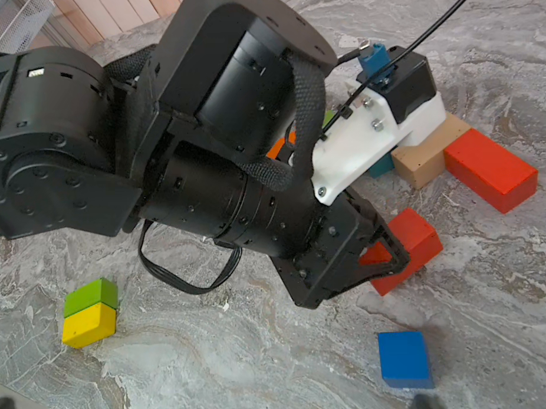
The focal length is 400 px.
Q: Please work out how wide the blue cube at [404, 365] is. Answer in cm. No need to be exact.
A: 3cm
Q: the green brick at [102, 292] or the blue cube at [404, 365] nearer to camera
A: the blue cube
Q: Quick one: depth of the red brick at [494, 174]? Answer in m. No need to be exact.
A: 0.31m
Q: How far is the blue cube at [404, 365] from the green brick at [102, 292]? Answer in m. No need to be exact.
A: 0.33m
